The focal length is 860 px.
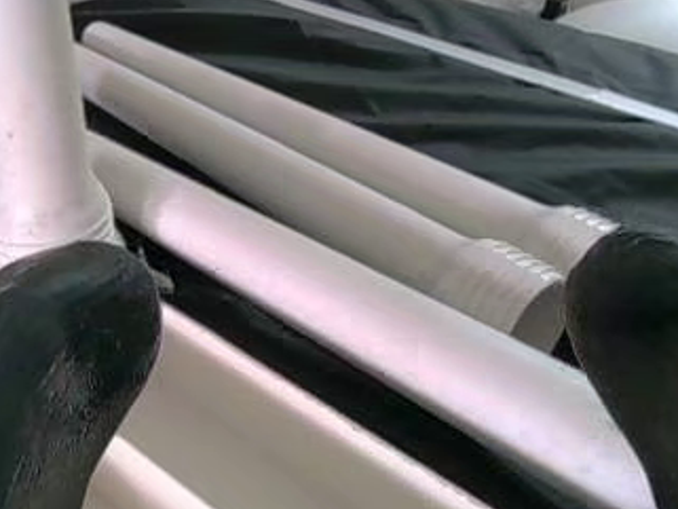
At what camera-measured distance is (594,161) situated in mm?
507

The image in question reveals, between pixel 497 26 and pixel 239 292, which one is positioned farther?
pixel 497 26

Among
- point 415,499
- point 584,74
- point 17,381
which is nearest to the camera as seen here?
point 17,381

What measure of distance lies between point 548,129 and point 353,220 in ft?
0.65

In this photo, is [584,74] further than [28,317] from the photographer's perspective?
Yes

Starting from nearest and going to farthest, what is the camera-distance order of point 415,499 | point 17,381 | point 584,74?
point 17,381, point 415,499, point 584,74

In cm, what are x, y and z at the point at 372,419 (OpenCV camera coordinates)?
(1.2, 5.9, 31.2)

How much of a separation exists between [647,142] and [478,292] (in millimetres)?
241

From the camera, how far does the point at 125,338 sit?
0.298 ft

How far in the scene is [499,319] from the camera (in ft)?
1.07

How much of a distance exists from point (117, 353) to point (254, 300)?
25.1 cm

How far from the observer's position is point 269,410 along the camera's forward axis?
29.5cm

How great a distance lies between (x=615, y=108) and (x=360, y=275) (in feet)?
1.03

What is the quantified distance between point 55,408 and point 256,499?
0.21 metres

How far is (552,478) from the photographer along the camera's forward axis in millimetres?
274

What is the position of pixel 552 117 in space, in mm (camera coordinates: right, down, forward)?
(134, -87, 546)

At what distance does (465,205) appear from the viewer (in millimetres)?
393

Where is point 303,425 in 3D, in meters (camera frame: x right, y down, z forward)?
(-0.012, 0.057, 0.288)

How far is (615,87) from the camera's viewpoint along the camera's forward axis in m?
0.60

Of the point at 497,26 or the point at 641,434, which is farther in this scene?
the point at 497,26

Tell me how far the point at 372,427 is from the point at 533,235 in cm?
11.8

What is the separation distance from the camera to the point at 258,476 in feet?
0.92

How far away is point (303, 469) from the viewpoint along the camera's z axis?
283 millimetres
